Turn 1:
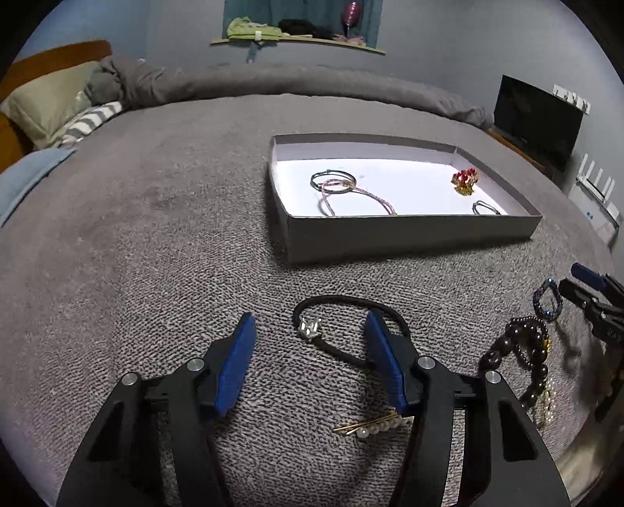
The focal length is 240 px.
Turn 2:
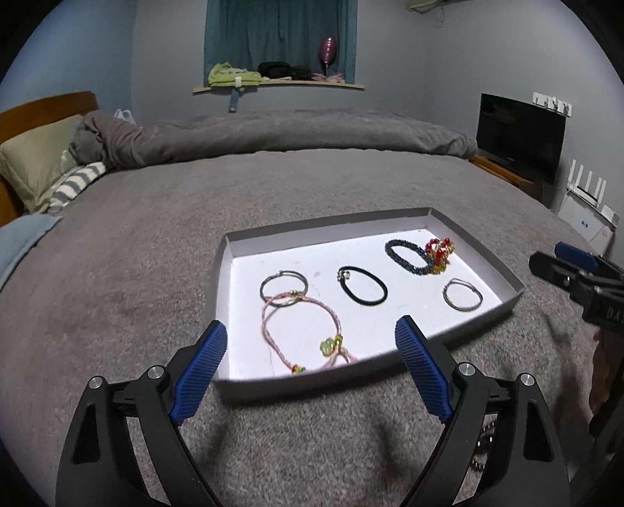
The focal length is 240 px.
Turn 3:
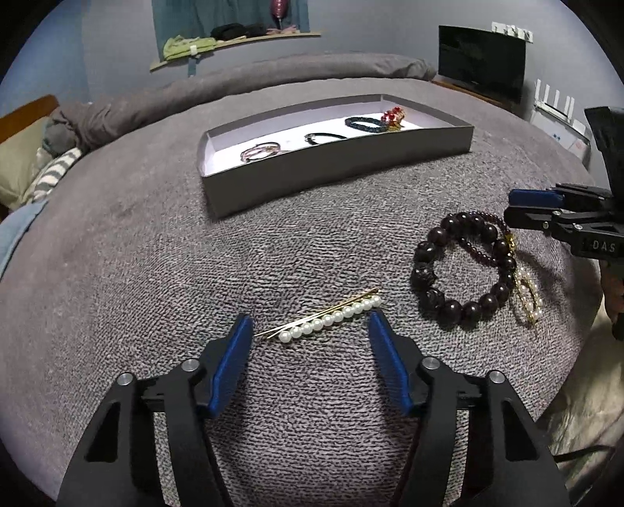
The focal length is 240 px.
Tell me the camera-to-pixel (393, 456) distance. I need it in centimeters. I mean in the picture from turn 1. 8.5
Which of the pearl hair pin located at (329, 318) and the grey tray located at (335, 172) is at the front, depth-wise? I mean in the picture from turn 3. pearl hair pin
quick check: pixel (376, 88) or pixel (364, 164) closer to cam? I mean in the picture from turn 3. pixel (364, 164)
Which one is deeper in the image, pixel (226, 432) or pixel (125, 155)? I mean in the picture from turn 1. pixel (125, 155)
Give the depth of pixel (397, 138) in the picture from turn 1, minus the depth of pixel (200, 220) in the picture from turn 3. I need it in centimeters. 11.2
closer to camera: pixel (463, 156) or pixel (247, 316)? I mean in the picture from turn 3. pixel (247, 316)
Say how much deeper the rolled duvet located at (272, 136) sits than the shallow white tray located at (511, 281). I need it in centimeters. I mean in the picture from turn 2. 52.6
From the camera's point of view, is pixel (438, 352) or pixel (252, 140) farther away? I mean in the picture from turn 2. pixel (252, 140)
